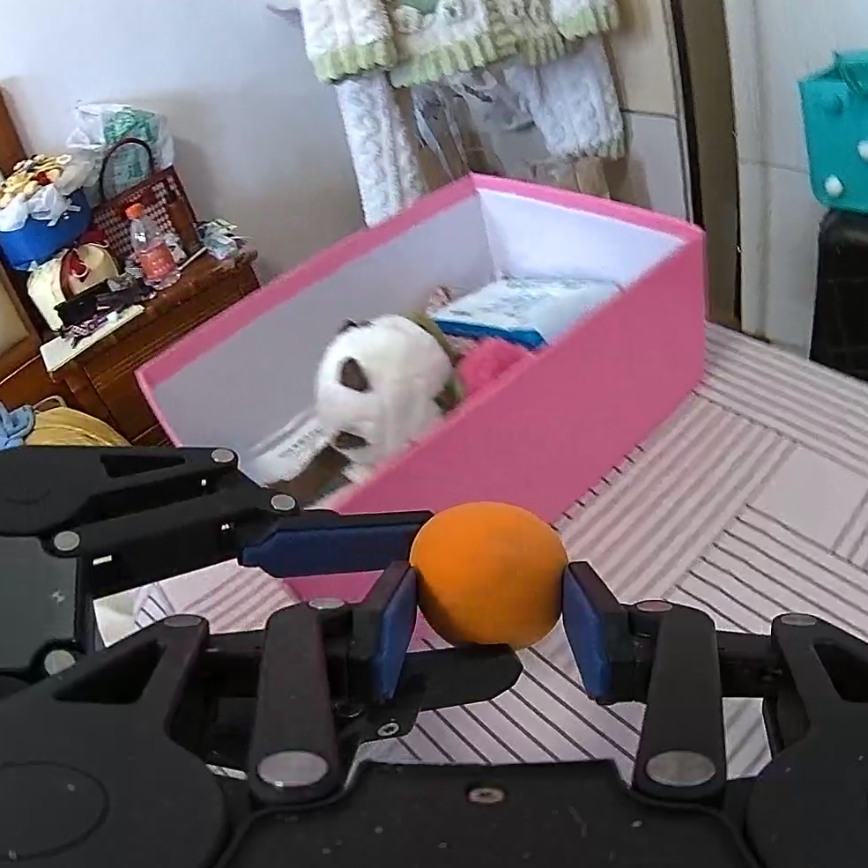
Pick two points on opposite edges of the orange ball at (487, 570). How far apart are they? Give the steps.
True span ≈ 3.3 cm
Edge pixels: (479, 644), (495, 503)
Apparent span = sqrt((495 - 479)^2 + (644 - 503)^2) = 142 px
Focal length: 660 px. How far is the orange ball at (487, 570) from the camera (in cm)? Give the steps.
Depth = focal length * true span / apparent span = 660 * 3.3 / 142 = 15.3 cm
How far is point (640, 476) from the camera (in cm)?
37.3
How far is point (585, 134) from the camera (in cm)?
126.4
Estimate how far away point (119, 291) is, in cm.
113.8
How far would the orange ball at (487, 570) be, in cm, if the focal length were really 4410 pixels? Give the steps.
Depth = focal length * true span / apparent span = 4410 * 3.3 / 142 = 102.5 cm
